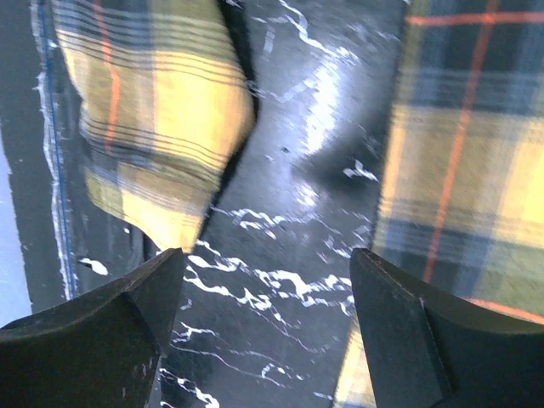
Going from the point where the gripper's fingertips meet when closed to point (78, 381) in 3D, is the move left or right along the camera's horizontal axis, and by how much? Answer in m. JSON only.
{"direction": "left", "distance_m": 0.028}

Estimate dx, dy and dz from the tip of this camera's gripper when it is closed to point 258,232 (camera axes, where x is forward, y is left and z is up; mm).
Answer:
(81, 0, 1)

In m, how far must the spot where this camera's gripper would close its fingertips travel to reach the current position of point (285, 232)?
0.076

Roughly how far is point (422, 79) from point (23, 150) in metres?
0.287

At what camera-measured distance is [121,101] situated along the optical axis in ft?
0.640

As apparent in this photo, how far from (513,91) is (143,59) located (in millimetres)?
169

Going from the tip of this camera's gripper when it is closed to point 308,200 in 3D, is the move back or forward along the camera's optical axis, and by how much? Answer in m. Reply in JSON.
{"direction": "forward", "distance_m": 0.062}

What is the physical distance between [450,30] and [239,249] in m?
0.165

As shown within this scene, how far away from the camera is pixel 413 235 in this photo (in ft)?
0.626

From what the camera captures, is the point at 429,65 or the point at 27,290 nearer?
the point at 429,65

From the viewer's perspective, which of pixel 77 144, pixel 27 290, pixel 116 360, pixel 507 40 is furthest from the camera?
pixel 27 290

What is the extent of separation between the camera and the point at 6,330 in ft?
0.229

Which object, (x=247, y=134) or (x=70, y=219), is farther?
(x=70, y=219)

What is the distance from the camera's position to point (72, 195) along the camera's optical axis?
0.919ft

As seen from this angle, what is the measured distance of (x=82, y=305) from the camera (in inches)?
3.46

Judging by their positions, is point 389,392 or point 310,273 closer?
point 389,392

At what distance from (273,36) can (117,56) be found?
0.078 metres

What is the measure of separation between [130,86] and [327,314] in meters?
0.173

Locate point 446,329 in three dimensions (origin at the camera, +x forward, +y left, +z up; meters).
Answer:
(0.069, -0.033, -0.024)

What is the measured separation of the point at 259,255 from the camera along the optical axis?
0.235 m

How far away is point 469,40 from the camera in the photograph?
157 millimetres

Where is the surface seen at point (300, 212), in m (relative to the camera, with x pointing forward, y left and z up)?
(0.215, -0.017, -0.005)

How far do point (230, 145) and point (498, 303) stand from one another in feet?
0.529

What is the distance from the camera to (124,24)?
17.0 centimetres

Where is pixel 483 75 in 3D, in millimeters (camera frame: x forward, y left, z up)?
(159, -92, 56)

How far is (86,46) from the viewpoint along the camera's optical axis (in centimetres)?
17.9

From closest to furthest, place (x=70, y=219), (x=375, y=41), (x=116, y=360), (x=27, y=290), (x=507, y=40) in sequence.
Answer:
(x=116, y=360)
(x=507, y=40)
(x=375, y=41)
(x=70, y=219)
(x=27, y=290)
